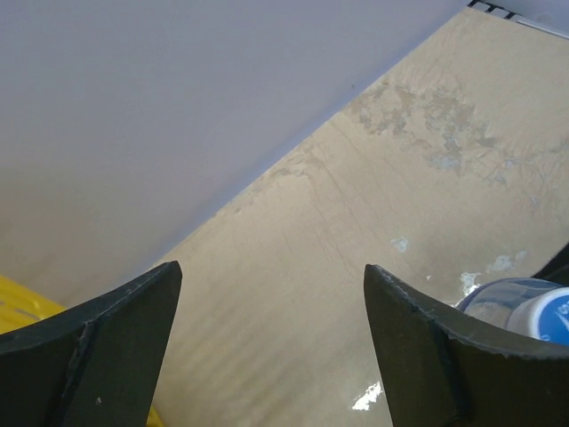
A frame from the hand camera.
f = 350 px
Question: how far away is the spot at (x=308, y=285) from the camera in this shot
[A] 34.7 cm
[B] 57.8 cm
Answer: [A]

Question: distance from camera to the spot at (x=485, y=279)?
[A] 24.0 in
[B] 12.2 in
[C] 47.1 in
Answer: [B]

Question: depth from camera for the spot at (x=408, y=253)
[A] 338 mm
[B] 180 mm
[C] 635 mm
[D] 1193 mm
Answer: [A]

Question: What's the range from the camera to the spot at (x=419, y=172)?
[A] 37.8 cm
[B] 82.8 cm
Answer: [A]

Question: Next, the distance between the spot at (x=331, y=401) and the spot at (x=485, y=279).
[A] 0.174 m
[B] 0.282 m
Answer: [A]

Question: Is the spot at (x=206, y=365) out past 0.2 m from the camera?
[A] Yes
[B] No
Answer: [A]

